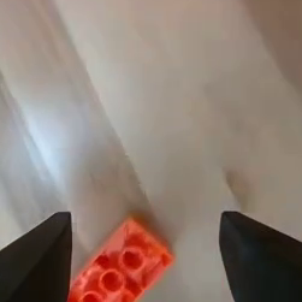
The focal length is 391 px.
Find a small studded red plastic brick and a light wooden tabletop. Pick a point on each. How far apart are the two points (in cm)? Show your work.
Small studded red plastic brick: at (116, 278), depth ≈ 20.2 cm
Light wooden tabletop: at (299, 124), depth ≈ 21.0 cm
Gap in the image plane ≈ 12.8 cm
Depth gap = 21.0 − 20.2 = 0.8 cm
Distance = √(gap in the image plane² + depth gap²) = √(12.8² + 0.8²) = 12.8 cm
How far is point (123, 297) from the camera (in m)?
0.202
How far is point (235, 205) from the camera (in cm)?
21.6
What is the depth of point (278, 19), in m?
0.206
